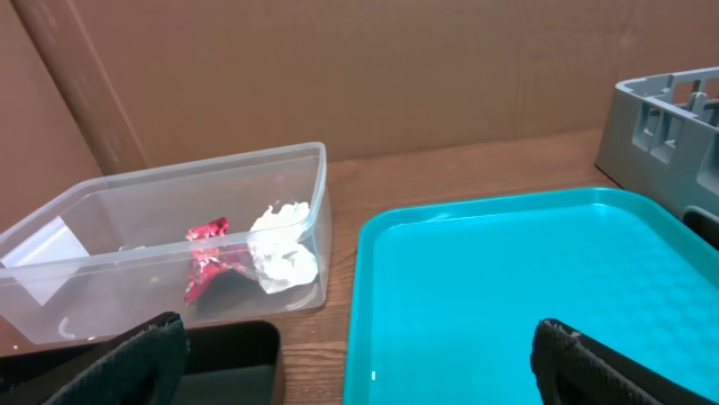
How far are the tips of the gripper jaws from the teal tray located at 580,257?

~31.2 cm

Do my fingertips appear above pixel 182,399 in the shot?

yes

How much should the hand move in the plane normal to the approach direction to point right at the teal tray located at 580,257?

20.2 cm right, then 11.8 cm down

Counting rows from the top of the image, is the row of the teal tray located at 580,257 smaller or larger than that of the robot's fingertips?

smaller

